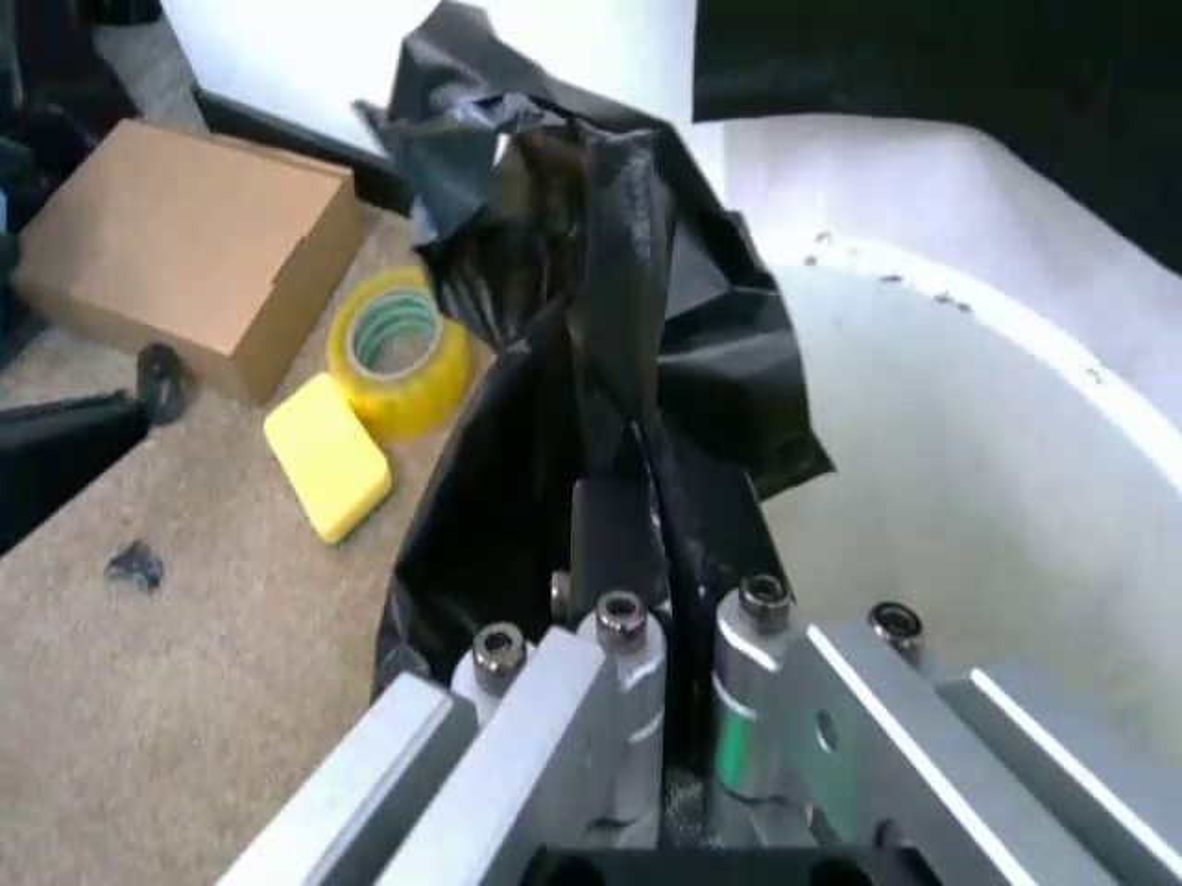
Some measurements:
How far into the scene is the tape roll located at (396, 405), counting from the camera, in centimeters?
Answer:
The depth is 50.9 centimeters.
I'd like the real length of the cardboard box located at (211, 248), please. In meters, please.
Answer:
It measures roughly 0.297 meters.
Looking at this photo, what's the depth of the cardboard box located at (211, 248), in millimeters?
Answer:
Approximately 565 millimeters.
